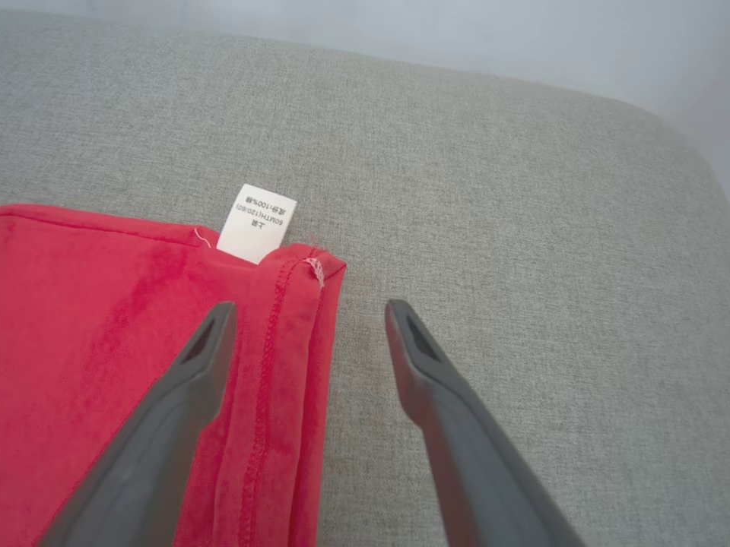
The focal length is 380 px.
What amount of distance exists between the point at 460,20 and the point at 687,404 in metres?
0.387

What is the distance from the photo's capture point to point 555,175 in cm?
25.2

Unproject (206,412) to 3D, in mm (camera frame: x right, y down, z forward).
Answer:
(-36, 32, 79)

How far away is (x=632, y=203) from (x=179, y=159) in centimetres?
27.7

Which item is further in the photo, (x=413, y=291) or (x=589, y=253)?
(x=589, y=253)

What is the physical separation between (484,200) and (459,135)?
0.054 meters

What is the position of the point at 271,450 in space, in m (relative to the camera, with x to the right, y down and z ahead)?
(-0.033, 0.063, 0.125)

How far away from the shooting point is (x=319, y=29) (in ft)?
1.322

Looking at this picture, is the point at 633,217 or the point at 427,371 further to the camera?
the point at 633,217

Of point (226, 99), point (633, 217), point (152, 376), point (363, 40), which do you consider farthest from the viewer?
point (363, 40)

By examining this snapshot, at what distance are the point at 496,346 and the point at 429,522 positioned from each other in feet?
0.269

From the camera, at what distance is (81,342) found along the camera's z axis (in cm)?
13.4

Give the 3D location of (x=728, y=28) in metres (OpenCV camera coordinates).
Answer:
(0.359, -0.243, 0.399)

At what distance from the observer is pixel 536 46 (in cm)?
42.2

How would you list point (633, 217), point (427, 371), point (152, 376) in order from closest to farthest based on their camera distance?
point (427, 371) → point (152, 376) → point (633, 217)

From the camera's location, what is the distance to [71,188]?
6.68 inches

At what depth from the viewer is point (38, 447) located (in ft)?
0.373

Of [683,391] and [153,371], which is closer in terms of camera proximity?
[153,371]

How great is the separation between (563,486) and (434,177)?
0.546 ft

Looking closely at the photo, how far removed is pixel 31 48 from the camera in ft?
0.724

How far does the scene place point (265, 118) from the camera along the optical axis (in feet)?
0.730

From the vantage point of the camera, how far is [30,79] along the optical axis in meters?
0.204
